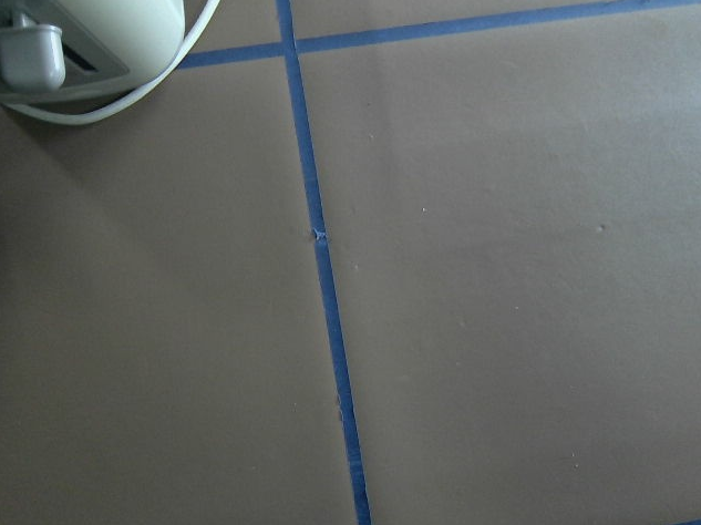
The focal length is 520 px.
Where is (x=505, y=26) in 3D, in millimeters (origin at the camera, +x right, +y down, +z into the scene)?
(111, -170, 370)

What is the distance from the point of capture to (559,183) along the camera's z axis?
0.375m

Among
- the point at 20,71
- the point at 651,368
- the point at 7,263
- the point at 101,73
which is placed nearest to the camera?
the point at 20,71

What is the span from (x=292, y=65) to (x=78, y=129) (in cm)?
15.3

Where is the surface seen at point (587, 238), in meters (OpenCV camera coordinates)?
(0.174, -0.017, 0.378)

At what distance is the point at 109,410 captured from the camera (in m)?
0.357

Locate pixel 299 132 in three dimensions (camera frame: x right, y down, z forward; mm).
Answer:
(-36, -91, 362)

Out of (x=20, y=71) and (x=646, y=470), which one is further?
(x=646, y=470)

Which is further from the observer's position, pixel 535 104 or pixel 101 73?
pixel 535 104

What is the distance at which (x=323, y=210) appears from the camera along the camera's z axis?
0.364 m

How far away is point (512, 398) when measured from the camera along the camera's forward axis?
0.376m

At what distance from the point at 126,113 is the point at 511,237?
283mm

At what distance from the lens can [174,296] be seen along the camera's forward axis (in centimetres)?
35.8

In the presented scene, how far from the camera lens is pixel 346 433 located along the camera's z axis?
36.9cm

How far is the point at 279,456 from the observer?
1.200ft

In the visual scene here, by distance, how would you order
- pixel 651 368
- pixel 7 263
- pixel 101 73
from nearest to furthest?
pixel 101 73 → pixel 7 263 → pixel 651 368

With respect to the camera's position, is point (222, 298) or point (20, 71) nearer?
point (20, 71)

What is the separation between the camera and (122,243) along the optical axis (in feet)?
1.164

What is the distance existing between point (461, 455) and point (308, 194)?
0.219m

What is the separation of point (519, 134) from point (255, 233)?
202 mm

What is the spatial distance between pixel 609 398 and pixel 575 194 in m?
0.153

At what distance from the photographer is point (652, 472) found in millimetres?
385

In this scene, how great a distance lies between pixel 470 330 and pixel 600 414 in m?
0.118
